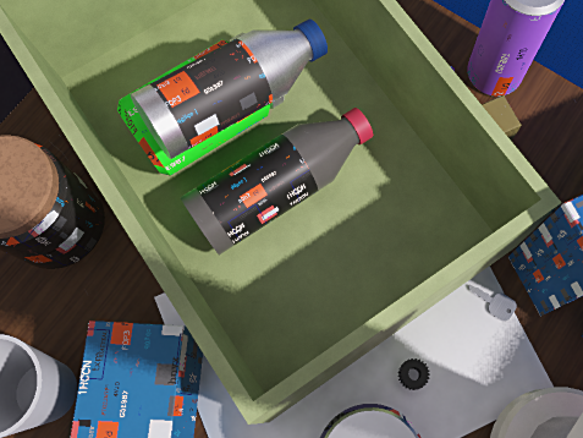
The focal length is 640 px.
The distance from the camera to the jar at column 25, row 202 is 0.481 meters.
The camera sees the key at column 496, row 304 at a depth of 0.529 meters.
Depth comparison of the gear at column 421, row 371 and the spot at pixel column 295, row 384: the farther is the gear at column 421, row 371.
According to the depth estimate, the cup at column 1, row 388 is 0.524 meters from the camera.
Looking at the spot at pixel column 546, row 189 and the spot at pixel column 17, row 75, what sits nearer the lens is the spot at pixel column 546, row 189.
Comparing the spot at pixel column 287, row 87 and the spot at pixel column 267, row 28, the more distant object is the spot at pixel column 267, row 28.
